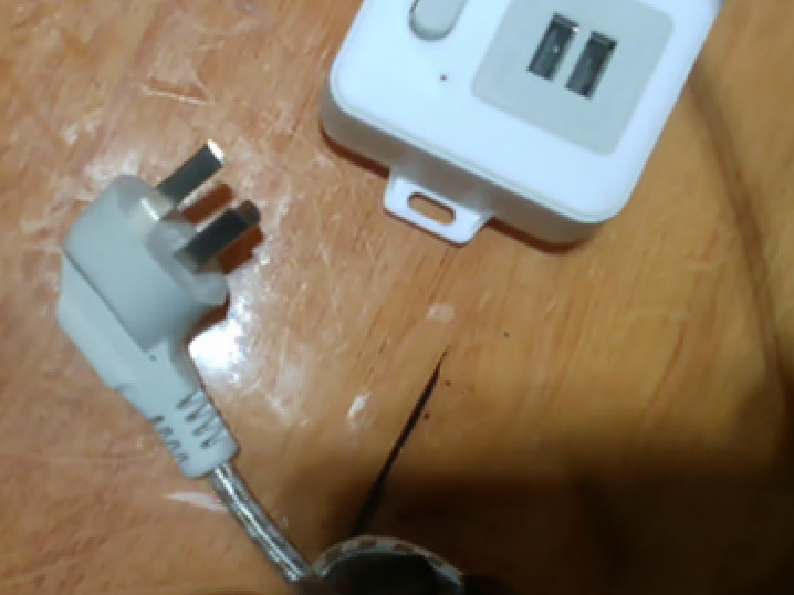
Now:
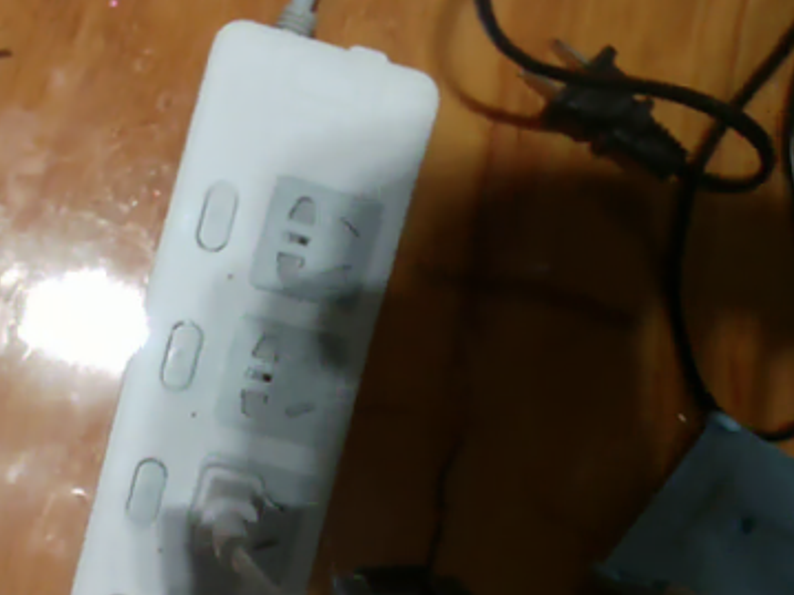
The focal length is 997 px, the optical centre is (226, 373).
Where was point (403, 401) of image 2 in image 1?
out of view
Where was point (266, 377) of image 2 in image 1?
out of view
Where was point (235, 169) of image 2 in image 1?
out of view
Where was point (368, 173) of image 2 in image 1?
out of view
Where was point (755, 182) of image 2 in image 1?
out of view
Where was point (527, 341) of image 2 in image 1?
out of view
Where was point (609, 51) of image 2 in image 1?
out of view
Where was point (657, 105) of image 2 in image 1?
out of view
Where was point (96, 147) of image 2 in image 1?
out of view
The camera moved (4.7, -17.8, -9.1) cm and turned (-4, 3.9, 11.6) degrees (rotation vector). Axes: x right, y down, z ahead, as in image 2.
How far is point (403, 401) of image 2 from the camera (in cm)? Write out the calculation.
In image 1: out of view, so can't triangulate
Depth ≈ 33.3 cm
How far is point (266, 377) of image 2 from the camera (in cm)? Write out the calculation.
In image 1: out of view, so can't triangulate
Depth ≈ 30.0 cm
